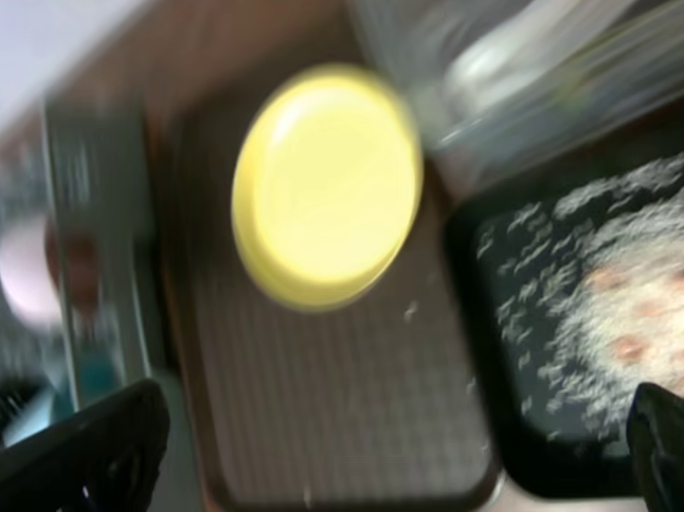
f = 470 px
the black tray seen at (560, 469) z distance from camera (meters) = 0.293
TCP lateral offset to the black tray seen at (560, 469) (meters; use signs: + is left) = -0.106
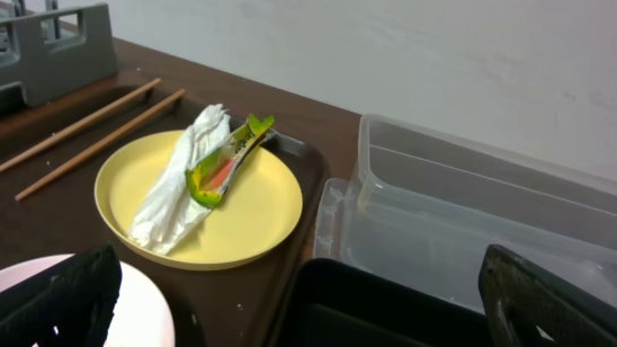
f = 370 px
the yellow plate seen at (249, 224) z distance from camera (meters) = 0.332
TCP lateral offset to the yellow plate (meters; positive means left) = 0.043
